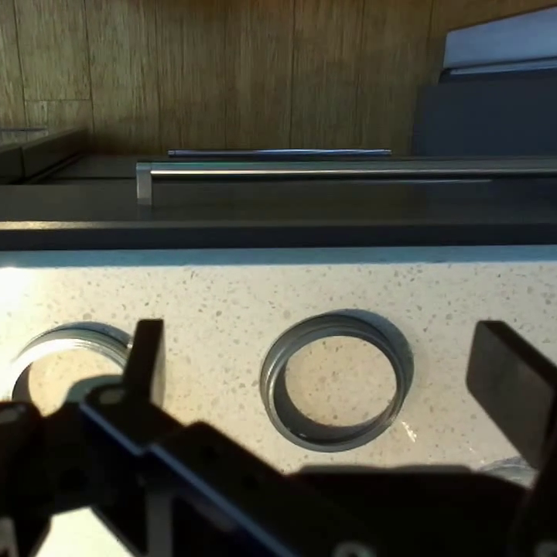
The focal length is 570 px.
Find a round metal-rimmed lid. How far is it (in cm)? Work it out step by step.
Position in the image: (360, 326)
Edge pixels: (260, 381), (411, 381)
Size in the image = 411 - 260 = 151 px
Physical size ≈ 9.4 cm
Distance from the camera = focal length * physical size / size in the image = 570 * 9.4 / 151 = 35.5 cm
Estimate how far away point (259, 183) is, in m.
0.429
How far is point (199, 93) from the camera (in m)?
1.258
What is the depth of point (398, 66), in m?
1.224
